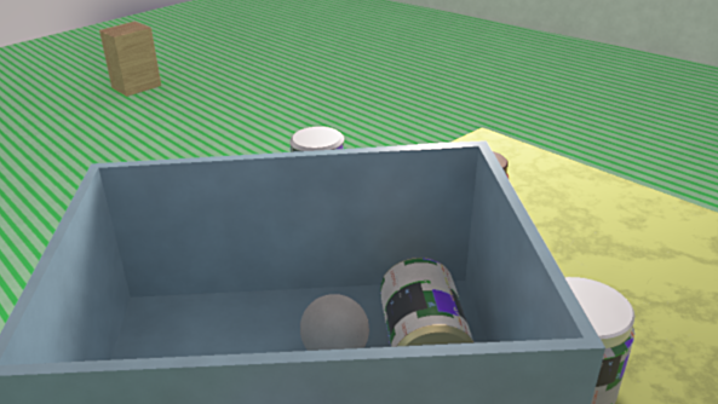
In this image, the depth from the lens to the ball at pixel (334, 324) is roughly 613 millimetres.
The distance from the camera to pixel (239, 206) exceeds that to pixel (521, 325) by 122 millimetres.
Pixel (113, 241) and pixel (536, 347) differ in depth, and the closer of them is pixel (536, 347).
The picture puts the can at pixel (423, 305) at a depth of 614 millimetres.
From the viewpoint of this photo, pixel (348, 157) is 674 millimetres away.
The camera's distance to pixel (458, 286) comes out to 757 millimetres.
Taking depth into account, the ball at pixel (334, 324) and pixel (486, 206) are 187 millimetres apart.
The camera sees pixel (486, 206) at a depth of 664 millimetres.
